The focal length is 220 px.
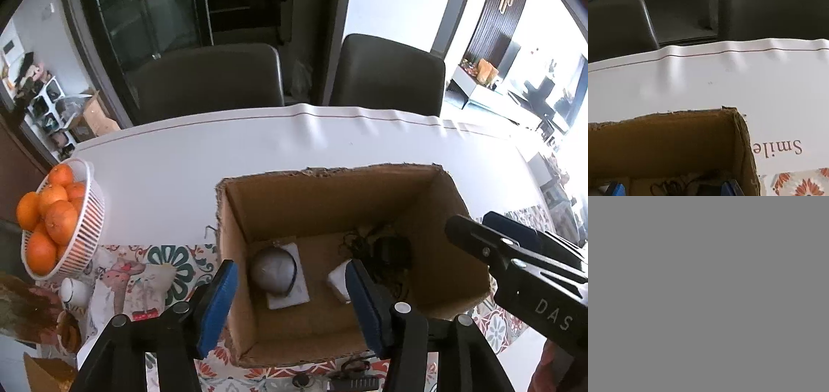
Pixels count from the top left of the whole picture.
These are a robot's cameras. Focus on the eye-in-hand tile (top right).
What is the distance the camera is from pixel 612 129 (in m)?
0.20

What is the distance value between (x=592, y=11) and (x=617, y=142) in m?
0.42

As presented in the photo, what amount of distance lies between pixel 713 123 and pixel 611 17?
433 millimetres

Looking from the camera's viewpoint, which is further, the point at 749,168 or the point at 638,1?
the point at 638,1

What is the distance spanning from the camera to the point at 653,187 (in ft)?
0.96

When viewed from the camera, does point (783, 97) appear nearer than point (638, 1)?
Yes

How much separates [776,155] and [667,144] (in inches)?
7.09

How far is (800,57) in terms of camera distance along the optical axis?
0.44 meters

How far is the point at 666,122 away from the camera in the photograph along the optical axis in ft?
0.64

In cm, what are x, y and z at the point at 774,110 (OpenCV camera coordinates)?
(11.3, 1.9, 36.6)

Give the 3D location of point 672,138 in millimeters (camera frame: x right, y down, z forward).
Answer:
(-36, 39, 213)

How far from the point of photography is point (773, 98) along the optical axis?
38.1cm

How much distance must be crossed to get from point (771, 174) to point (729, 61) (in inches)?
9.45

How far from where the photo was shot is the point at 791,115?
14.07 inches

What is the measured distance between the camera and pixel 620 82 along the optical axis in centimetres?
44.3

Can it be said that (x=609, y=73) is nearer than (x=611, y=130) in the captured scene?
No

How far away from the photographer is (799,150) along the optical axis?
319 mm
